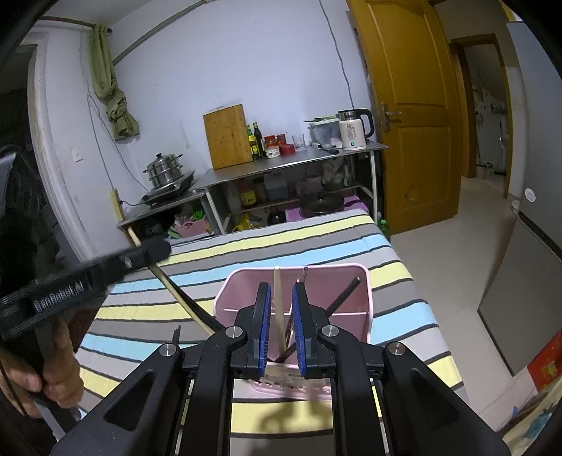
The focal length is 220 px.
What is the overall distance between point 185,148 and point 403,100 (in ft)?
5.28

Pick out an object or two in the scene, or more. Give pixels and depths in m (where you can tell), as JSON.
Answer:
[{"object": "tabletop", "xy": [316, 242], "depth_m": 0.495}, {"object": "steel shelf rack", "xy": [287, 164], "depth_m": 1.147}, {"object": "yellow wooden door", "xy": [407, 115], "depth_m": 1.071}, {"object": "white kettle", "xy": [353, 129], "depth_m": 1.048}, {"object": "pink utensil holder", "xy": [351, 277]}]

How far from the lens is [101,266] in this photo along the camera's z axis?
0.09 meters

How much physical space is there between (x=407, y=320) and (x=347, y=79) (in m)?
1.67

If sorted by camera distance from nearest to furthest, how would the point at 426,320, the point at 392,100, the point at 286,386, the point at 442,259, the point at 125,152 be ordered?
1. the point at 286,386
2. the point at 426,320
3. the point at 392,100
4. the point at 442,259
5. the point at 125,152

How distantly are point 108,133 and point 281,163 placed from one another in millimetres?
1387

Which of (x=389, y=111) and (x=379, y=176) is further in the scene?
(x=379, y=176)

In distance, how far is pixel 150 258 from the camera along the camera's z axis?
0.437ft

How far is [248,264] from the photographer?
48.2cm

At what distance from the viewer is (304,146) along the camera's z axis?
1398mm

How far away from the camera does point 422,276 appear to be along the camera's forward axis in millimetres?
1124

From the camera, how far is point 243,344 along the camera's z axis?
7.7cm

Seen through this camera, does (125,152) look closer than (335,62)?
No

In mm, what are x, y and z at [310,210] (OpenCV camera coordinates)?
(197, -160, 1371)

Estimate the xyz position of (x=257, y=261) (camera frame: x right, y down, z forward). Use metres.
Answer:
(-0.049, 0.058, 0.482)

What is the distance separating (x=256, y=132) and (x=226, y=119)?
0.25 m

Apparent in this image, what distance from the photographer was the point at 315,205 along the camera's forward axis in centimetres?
136.8

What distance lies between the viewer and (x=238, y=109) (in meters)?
1.32
